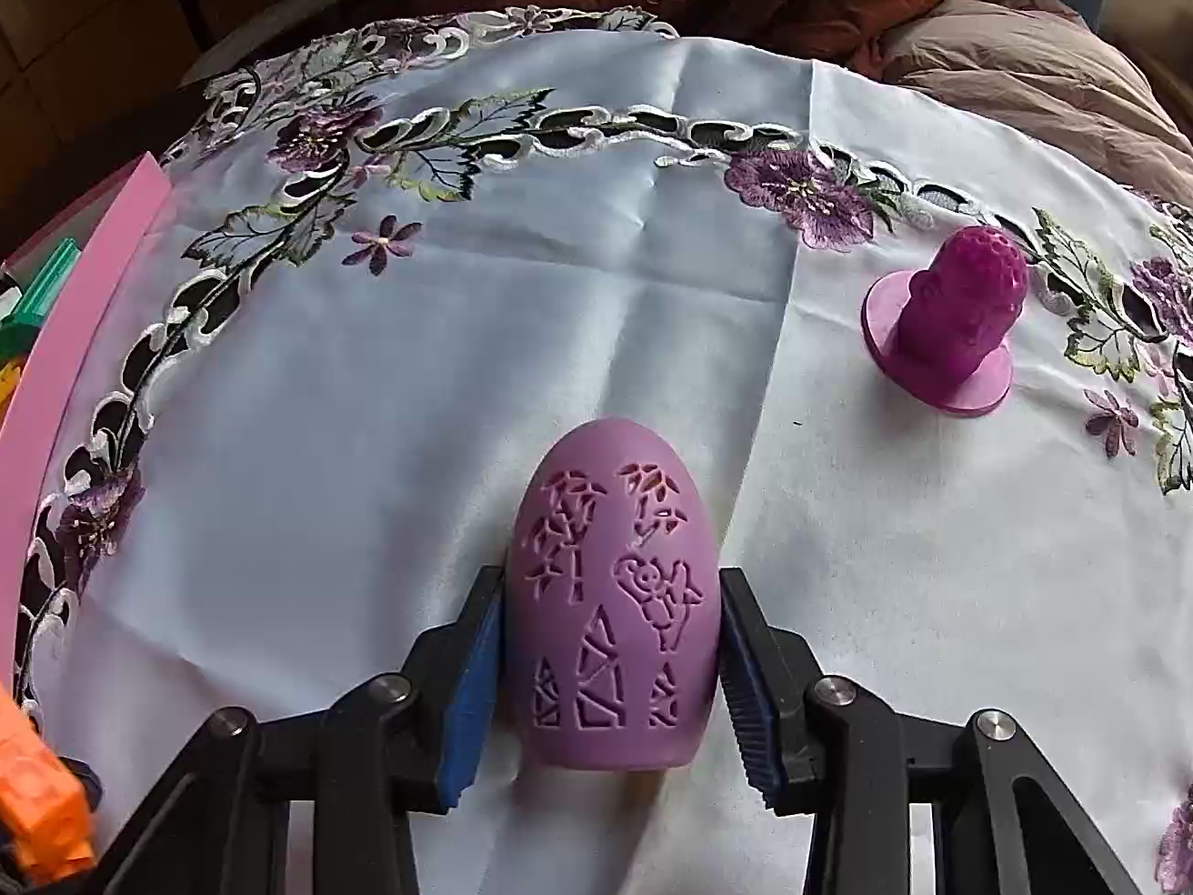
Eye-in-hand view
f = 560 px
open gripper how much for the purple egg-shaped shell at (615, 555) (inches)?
1.6
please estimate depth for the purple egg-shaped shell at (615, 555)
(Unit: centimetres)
10.2
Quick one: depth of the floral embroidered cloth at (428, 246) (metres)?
0.174
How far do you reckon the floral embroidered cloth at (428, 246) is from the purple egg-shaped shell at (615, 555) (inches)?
5.1
